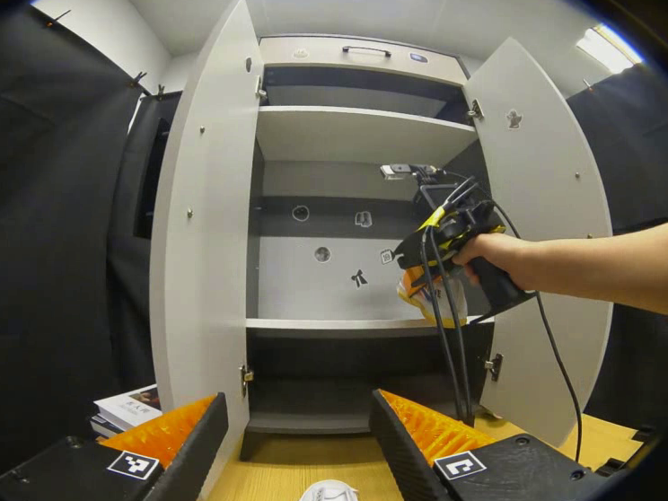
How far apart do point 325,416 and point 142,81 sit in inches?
58.84

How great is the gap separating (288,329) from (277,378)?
0.28m

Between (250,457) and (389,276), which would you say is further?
(389,276)

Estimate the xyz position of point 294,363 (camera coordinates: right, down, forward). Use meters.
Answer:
(-0.094, 0.311, 0.644)

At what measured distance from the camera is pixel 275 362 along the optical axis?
640 millimetres

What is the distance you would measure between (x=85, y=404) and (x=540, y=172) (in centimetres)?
124.2

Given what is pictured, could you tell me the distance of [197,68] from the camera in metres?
0.21

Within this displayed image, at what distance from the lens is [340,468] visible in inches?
15.12

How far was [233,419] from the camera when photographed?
305 millimetres

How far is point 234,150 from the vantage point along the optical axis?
0.36m

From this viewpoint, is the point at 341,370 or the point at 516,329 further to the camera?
the point at 341,370

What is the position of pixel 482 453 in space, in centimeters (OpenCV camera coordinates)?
(5.4, 7.7, 6.4)

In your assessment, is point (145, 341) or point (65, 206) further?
point (145, 341)

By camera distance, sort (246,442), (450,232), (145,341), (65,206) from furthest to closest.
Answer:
(145,341) → (65,206) → (246,442) → (450,232)

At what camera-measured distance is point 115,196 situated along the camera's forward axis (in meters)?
0.74

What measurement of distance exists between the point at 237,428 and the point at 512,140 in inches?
27.52

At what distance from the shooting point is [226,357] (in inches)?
12.26

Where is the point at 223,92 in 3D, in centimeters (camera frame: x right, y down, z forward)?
(-12.8, -22.2, 28.2)

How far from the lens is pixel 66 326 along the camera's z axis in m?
0.50

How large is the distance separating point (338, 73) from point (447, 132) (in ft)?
0.97

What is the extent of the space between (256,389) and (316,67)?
0.82 metres

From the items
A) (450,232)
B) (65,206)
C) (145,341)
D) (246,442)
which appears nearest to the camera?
(450,232)

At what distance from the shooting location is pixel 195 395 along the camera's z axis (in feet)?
0.66
